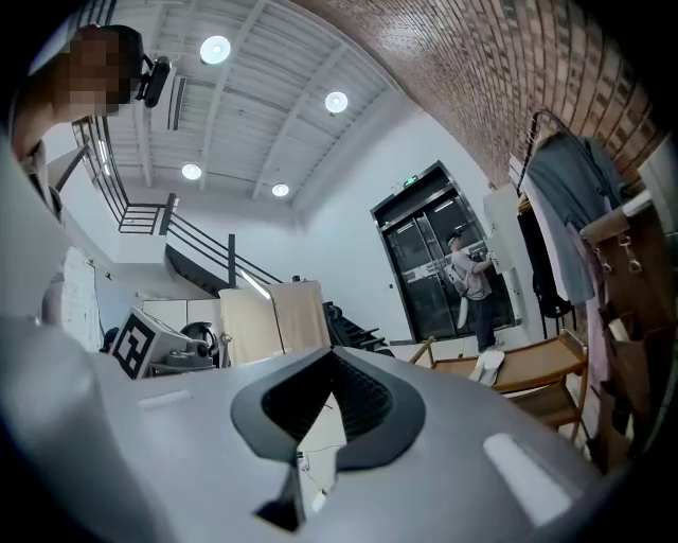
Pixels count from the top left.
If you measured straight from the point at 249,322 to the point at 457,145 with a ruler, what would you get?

5.1 metres.

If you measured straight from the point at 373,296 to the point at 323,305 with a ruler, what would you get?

1.3 metres.

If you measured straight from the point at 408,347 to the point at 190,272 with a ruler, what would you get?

5.1 metres.

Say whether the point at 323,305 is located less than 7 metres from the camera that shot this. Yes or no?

Yes.

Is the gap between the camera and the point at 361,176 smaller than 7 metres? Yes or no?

Yes.

